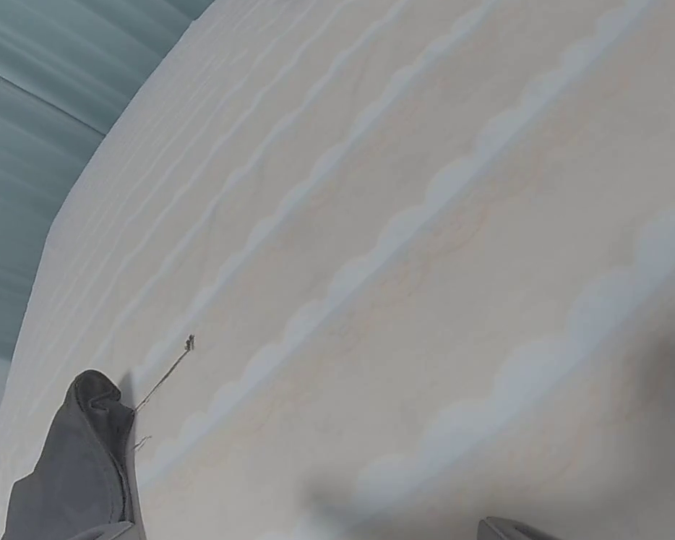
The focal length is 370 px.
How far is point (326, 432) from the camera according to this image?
0.421 feet

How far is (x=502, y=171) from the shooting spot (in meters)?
0.137

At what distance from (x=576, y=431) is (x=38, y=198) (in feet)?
6.483

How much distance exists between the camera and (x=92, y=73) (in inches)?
48.60

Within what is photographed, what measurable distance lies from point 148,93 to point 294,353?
0.958 m

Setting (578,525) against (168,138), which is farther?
(168,138)

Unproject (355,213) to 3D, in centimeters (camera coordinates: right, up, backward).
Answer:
(0.8, 2.6, -17.4)

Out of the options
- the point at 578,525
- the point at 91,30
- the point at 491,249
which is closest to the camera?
the point at 578,525

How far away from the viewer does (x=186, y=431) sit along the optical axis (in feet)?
0.574

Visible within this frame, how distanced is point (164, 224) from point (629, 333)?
33.5cm

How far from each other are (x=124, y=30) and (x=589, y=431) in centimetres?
170.1

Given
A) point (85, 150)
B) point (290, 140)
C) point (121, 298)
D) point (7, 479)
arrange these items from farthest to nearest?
point (85, 150), point (7, 479), point (121, 298), point (290, 140)

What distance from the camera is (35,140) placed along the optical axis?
127.1 centimetres

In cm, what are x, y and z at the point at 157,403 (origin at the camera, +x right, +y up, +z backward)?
(-11.0, -7.9, -20.3)

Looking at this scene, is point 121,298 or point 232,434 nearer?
point 232,434

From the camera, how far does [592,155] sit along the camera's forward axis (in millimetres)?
117

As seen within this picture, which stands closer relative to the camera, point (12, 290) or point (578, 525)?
point (578, 525)

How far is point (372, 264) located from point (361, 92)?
0.398 ft

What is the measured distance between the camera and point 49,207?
146.1 cm

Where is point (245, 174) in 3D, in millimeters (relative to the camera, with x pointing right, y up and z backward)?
(-63, 68, -259)

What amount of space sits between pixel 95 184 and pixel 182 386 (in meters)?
0.767

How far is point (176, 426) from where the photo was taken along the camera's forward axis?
18.3cm

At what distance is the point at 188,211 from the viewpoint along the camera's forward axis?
0.295 meters
